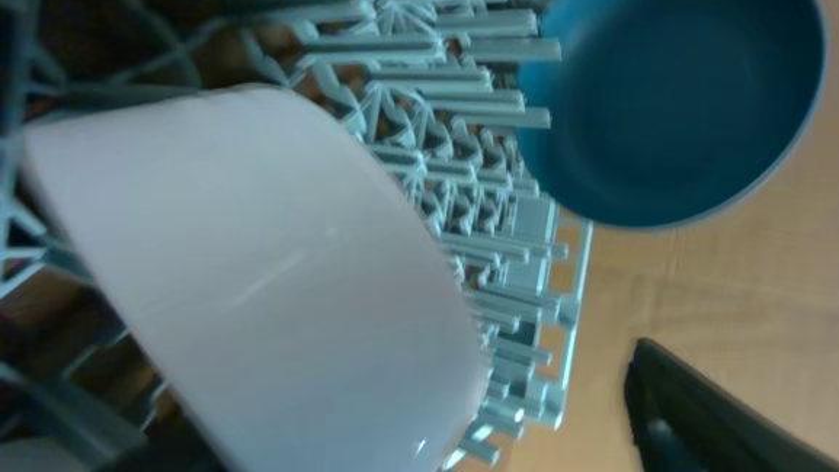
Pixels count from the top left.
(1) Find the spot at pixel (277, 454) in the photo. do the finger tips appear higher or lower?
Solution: higher
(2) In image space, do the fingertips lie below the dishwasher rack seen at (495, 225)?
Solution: yes
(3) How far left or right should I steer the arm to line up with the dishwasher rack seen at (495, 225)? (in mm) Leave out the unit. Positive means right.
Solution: 32
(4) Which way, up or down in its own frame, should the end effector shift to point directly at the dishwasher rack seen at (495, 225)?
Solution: down
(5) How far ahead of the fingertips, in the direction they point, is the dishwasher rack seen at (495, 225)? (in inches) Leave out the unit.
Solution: 14.3
